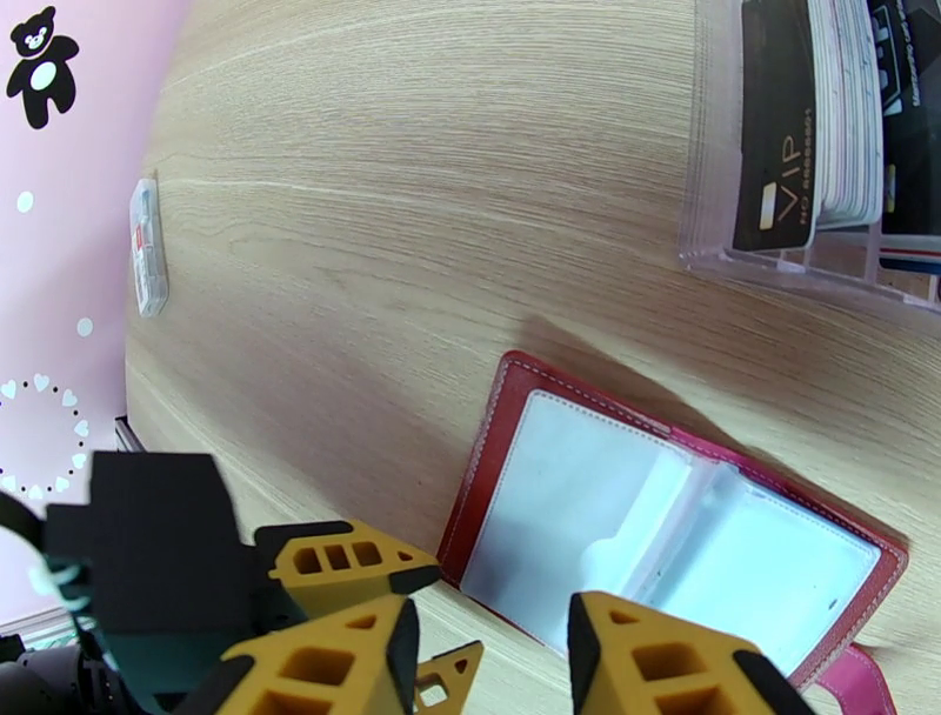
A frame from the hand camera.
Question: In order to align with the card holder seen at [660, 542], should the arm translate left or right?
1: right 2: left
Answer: 1

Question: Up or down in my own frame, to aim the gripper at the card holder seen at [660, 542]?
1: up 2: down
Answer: 2

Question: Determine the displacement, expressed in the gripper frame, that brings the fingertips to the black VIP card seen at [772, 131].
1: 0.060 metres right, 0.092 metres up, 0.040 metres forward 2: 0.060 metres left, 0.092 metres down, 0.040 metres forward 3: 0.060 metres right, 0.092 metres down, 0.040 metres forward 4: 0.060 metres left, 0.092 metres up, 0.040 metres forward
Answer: 1

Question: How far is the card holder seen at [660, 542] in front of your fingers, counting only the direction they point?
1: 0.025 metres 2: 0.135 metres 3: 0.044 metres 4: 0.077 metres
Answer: 3

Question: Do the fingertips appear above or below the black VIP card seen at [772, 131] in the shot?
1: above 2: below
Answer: 2

